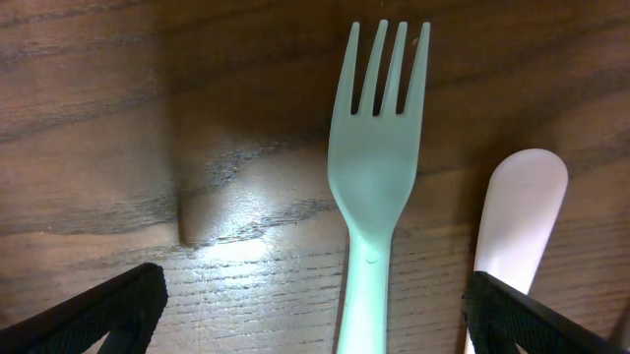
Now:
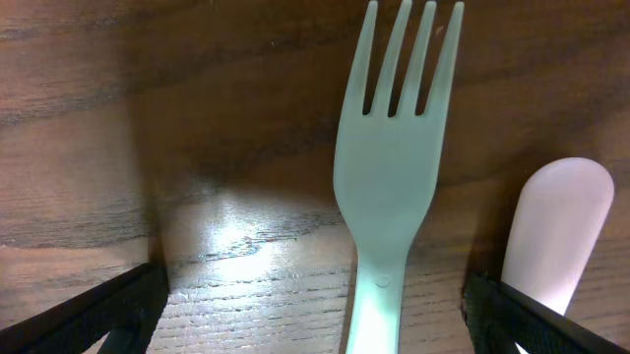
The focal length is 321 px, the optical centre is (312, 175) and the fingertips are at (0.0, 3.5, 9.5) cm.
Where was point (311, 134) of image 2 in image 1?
[308, 131]
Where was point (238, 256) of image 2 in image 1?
[246, 239]
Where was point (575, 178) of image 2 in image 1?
[535, 167]
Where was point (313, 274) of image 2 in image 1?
[312, 254]
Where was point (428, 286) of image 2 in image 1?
[413, 264]
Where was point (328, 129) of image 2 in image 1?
[322, 127]
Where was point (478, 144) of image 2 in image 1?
[452, 138]
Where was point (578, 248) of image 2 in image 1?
[539, 228]
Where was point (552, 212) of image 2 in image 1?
[517, 198]
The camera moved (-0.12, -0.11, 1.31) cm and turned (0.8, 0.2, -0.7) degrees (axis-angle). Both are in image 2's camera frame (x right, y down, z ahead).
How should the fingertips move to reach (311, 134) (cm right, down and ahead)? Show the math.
Match in image 1: (308, 131)
Lens distortion: small
Without the rotation = (308, 131) rotated by (-0.8, -0.2, 0.7) degrees = (307, 136)
Disparity in x = 307 - 311 = -4 px, too small to triangulate
Depth by eye ~ 8.0 cm
Right of the camera = (x - centre x) * depth / focal length = (311 - 312) * 8.0 / 321 = 0.0 cm
Down from the camera = (y - centre y) * depth / focal length = (134 - 175) * 8.0 / 321 = -1.0 cm
From the fingertips = (right, down, depth) - fingertips = (0.0, -1.0, 8.0) - (0.0, 3.5, 9.5) = (0.0, -4.5, -1.5) cm
If I closed now, would that point be between the fingertips? no
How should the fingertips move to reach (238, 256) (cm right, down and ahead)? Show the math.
Match in image 1: (246, 239)
Lens distortion: small
Without the rotation = (246, 239) rotated by (-0.8, -0.2, 0.7) degrees = (244, 243)
Disparity in y = 243 - 256 = -13 px
Pixels from centre = 243 - 175 = 68 px
Depth = (focal length * move down - pixels from centre * move ahead) / disparity = (321 * (-0.11) - 68 * 1.31) / (-13) = (-35.31 - 89.08) / (-13) = -124.39 / (-13) = 9.6 cm
Right of the camera = (x - centre x) * depth / focal length = (238 - 312) * 9.6 / 321 = -2.2 cm
Down from the camera = (y - centre y) * depth / focal length = (256 - 175) * 9.6 / 321 = 2.4 cm
From the fingertips = (right, down, depth) - fingertips = (-2.2, 2.4, 9.6) - (0.0, 3.5, 9.5) = (-2.2, -1.1, 0.1) cm
If I closed now, would that point be between the fingertips? maybe
